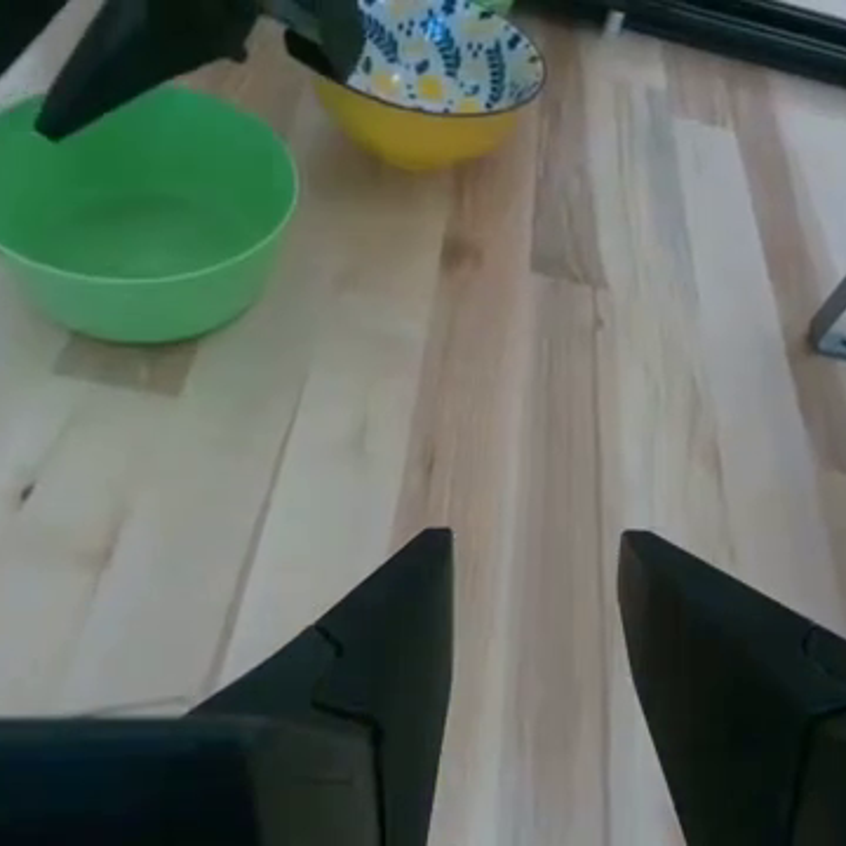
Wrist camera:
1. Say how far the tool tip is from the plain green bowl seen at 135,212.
29.3cm
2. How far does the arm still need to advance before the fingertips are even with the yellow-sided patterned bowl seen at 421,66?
36.4cm
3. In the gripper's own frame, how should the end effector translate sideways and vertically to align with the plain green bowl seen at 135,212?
left by 15.5cm, up by 2.8cm
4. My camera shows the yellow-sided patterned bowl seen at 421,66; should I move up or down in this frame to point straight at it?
up
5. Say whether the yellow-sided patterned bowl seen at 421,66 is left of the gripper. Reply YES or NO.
YES
